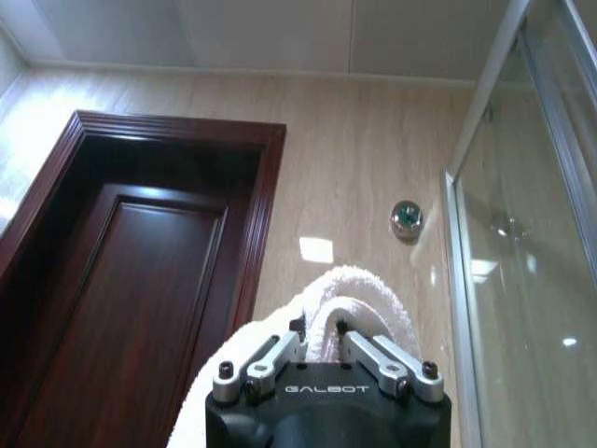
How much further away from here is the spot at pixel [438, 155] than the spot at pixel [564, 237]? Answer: 51.6 centimetres.
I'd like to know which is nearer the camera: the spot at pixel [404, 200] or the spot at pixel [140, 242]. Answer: The spot at pixel [404, 200].
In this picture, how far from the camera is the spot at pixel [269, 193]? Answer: 94.5 centimetres.
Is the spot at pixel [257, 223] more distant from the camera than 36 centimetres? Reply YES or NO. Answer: YES.
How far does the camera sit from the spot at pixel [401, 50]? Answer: 104.9 centimetres.
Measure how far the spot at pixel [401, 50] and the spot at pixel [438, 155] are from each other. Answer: 31.1 centimetres.
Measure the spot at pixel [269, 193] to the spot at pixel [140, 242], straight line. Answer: 47.5 centimetres.
